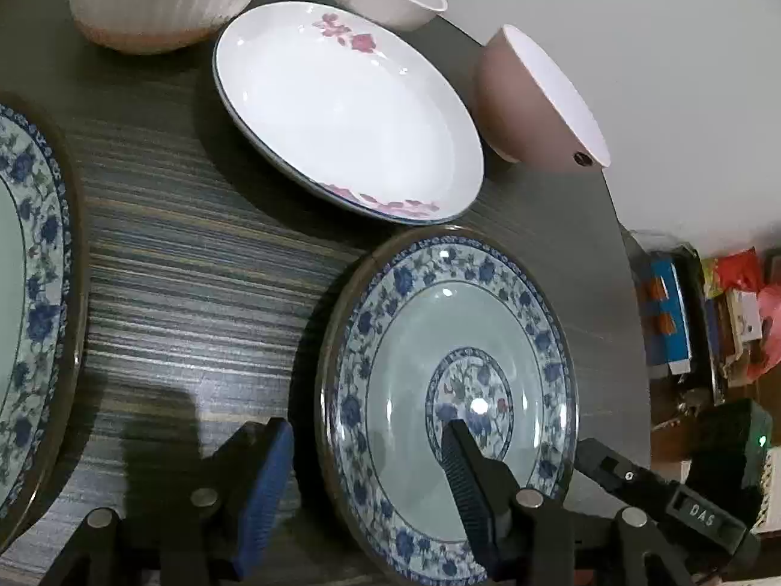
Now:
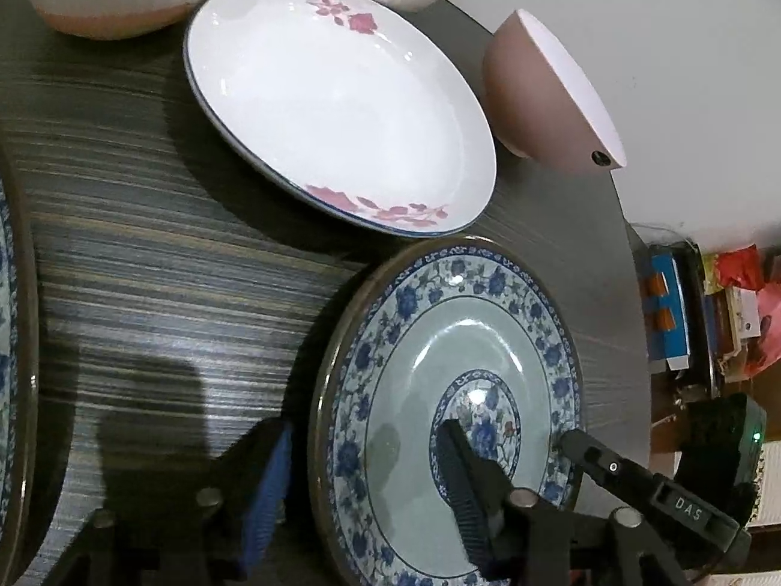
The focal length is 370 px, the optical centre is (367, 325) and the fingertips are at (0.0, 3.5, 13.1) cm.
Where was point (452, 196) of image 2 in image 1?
[444, 192]
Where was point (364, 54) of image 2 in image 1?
[363, 70]
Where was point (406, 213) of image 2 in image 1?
[402, 207]
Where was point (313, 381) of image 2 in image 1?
[319, 343]
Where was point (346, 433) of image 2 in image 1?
[349, 387]
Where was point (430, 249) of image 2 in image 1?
[423, 236]
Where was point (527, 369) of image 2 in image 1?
[518, 351]
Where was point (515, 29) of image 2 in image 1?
[501, 43]
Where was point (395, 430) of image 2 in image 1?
[394, 391]
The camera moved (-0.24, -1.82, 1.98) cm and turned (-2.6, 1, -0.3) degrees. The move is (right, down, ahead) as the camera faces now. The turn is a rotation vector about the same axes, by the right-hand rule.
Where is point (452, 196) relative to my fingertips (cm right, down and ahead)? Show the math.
Match in image 1: (444, 192)
Lens distortion: small
Without the rotation = (444, 192) rotated by (2.6, -1, 0.3) degrees = (439, 174)
Shift in y = 174 - 196 = -22 px
Pixels from centre = 174 - 325 = -151 px
Depth = (focal length * move down - pixels from centre * move ahead) / shift = (370 * (-1.82) - (-151) * 1.98) / (-22) = (-673.4 - (-298.98)) / (-22) = -374.42 / (-22) = 17.0 cm
Right of the camera ≈ 4.2 cm
Down from the camera ≈ -6.3 cm
Offset = (right, down, depth) - fingertips = (4.2, -6.3, 17.0) - (0.0, 3.5, 13.1) = (4.2, -9.8, 3.9) cm
Would the fingertips close on that exact spot? no
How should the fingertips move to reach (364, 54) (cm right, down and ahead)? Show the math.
Match in image 1: (363, 70)
Lens distortion: too large to triangulate
Depth ≈ 16.8 cm
Right of the camera ≈ -0.2 cm
Down from the camera ≈ -15.3 cm
Offset = (right, down, depth) - fingertips = (-0.2, -15.3, 16.8) - (0.0, 3.5, 13.1) = (-0.2, -18.8, 3.7) cm
Would the fingertips close on that exact spot? no
